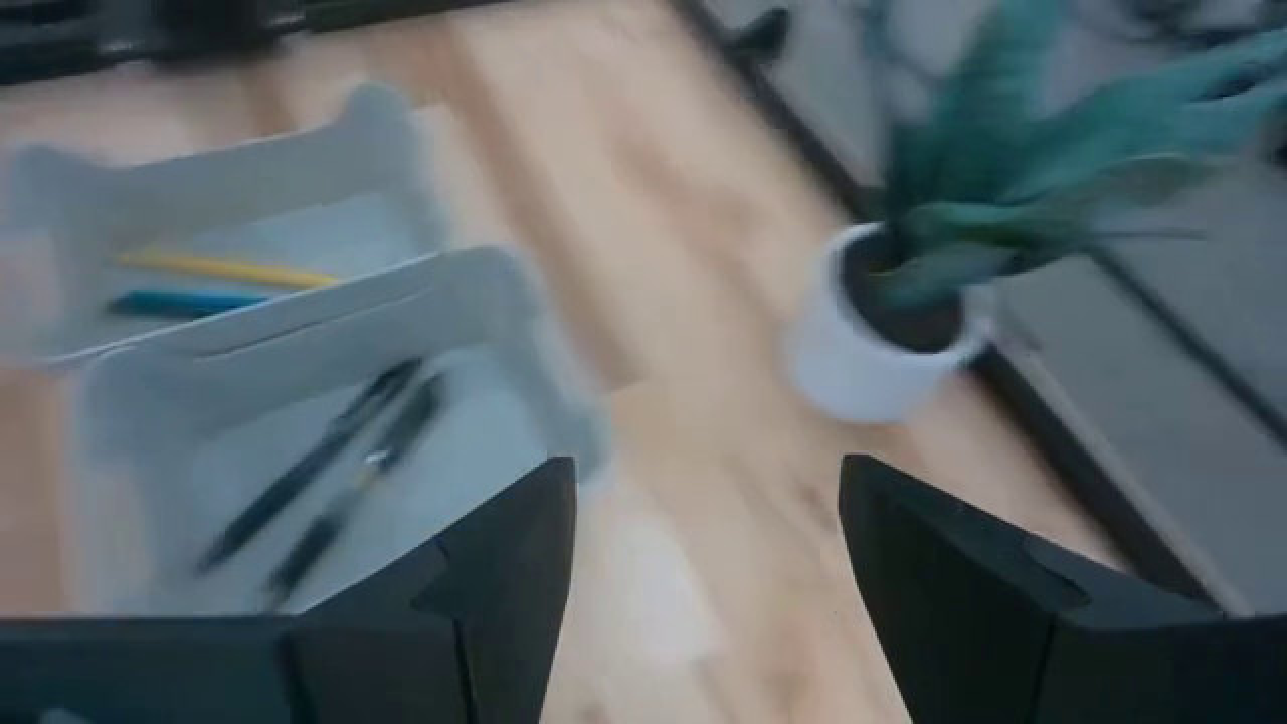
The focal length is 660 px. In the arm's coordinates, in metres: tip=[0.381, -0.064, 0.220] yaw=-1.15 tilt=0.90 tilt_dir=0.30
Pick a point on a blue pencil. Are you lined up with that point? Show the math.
Blue pencil: pixel (177, 302)
Spot straight below the gripper: (593, 654)
Gap right in the picture ≈ -0.246 m
Gap up in the picture ≈ 0.178 m
Picture right, in the arm's axes = (cos(yaw), sin(yaw)) = (cos(-1.15), sin(-1.15)) = (0.408, -0.913)
Picture up, in the arm's axes = (-sin(yaw), cos(yaw)) = (0.913, 0.408)
Move = gap right × picture right + gap up × picture up = -0.246 × (0.408, -0.913) + 0.178 × (0.913, 0.408) = (0.062, 0.297) m
Goal = tip + move = (0.381, -0.064) + (0.062, 0.297) = (0.443, 0.233) m
Length of the move = √(0.062² + 0.297²) = 0.303 m
Lined up (within 0.02 m)? 0.303 ≥ 0.02, so no
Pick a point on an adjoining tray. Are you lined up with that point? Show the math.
Adjoining tray: pixel (121, 192)
Spot straight below the gripper: (593, 654)
Gap right in the picture ≈ -0.274 m
Gap up in the picture ≈ 0.222 m
Picture right, in the arm's axes = (cos(yaw), sin(yaw)) = (cos(-1.15), sin(-1.15)) = (0.408, -0.913)
Picture up, in the arm's axes = (-sin(yaw), cos(yaw)) = (0.913, 0.408)
Move = gap right × picture right + gap up × picture up = -0.274 × (0.408, -0.913) + 0.222 × (0.913, 0.408) = (0.091, 0.341) m
Goal = tip + move = (0.381, -0.064) + (0.091, 0.341) = (0.472, 0.277) m
Length of the move = √(0.091² + 0.341²) = 0.353 m
Lined up (within 0.02 m)? 0.353 ≥ 0.02, so no
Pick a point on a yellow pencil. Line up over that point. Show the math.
Yellow pencil: pixel (228, 266)
Spot straight below the gripper: (593, 654)
Gap right in the picture ≈ -0.227 m
Gap up in the picture ≈ 0.206 m
Picture right, in the arm's axes = (cos(yaw), sin(yaw)) = (cos(-1.15), sin(-1.15)) = (0.408, -0.913)
Picture up, in the arm's axes = (-sin(yaw), cos(yaw)) = (0.913, 0.408)
Move = gap right × picture right + gap up × picture up = -0.227 × (0.408, -0.913) + 0.206 × (0.913, 0.408) = (0.095, 0.291) m
Goal = tip + move = (0.381, -0.064) + (0.095, 0.291) = (0.476, 0.227) m
Length of the move = √(0.095² + 0.291²) = 0.306 m
Lined up before moving (within 0.02 m)? 0.306 ≥ 0.02, so no
